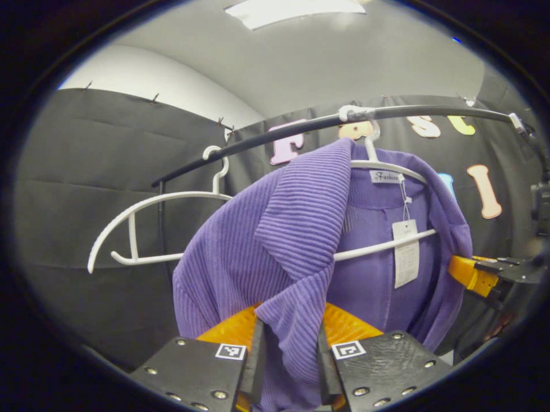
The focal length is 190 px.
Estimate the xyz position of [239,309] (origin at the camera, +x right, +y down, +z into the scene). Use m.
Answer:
(-0.027, 0.087, 0.114)

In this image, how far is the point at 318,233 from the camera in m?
0.103

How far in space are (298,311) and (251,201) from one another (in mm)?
90

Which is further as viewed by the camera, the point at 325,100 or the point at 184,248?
the point at 325,100

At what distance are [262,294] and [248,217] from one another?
0.066 meters

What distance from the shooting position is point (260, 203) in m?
0.131

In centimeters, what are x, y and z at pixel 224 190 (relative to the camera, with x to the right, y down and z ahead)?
(-33.8, -11.6, 119.8)

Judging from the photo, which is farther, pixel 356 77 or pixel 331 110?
pixel 356 77

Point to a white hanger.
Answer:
(389, 167)

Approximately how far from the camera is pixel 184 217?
947mm

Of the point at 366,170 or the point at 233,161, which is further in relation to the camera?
the point at 233,161

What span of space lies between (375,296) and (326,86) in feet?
8.971

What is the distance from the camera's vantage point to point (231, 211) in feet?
0.430

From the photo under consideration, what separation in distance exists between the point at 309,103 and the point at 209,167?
2143 mm

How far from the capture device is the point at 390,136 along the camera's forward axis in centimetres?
67.8

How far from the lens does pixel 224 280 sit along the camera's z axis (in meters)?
0.118

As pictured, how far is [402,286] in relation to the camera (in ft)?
0.496

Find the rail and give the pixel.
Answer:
(429, 112)

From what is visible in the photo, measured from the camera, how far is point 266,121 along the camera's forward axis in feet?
3.933
